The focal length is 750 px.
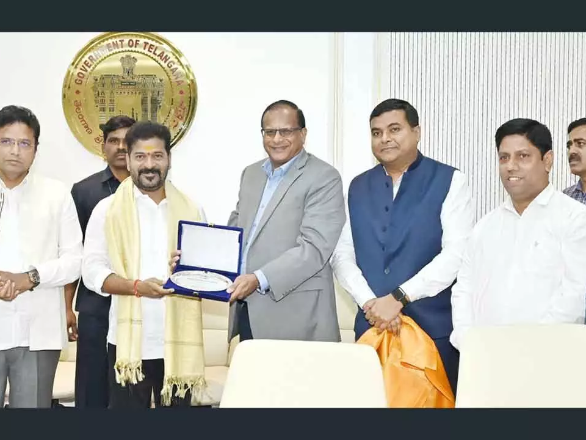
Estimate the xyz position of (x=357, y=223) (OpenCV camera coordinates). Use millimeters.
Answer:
(295, 18, 3444)

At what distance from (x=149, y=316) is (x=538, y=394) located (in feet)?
5.76

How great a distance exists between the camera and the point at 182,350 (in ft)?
10.8

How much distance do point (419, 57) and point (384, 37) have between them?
0.26m

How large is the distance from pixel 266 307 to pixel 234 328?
0.24 metres

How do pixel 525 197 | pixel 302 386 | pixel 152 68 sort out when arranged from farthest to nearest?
1. pixel 152 68
2. pixel 525 197
3. pixel 302 386

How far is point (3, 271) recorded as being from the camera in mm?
3269

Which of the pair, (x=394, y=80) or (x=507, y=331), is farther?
(x=394, y=80)

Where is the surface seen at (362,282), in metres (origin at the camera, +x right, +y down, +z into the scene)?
(0.31, 0.28, 3.34)

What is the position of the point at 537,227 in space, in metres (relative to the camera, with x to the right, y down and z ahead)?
(0.97, 0.03, 2.97)

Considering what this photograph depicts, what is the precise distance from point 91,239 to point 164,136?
56 centimetres

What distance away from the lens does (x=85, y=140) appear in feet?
16.5

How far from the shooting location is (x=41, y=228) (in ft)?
10.9

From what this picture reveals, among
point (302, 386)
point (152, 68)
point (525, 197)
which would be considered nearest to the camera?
point (302, 386)

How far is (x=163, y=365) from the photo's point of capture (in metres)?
3.36

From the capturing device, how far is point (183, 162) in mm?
5111

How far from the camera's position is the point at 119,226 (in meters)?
3.28

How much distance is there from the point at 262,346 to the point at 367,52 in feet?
10.8

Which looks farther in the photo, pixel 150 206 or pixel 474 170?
pixel 474 170

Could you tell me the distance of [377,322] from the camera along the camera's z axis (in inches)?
127

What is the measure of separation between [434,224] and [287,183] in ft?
2.25

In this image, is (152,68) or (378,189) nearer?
(378,189)

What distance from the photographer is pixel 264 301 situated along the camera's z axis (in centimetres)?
338
